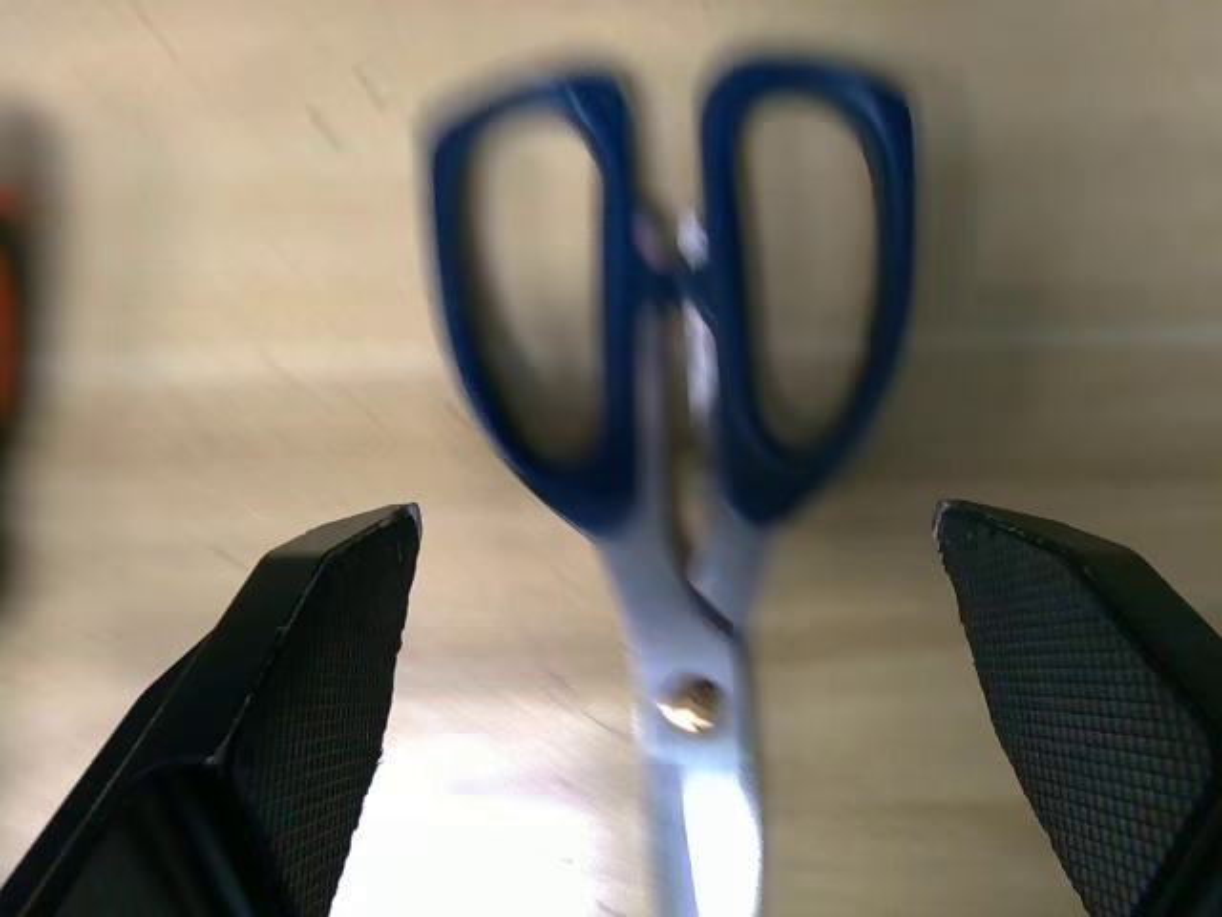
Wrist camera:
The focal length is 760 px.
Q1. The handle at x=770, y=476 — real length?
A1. 0.08 metres

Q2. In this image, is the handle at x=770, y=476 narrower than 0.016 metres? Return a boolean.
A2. false

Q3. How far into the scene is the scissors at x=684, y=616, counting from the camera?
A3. 0.13 metres

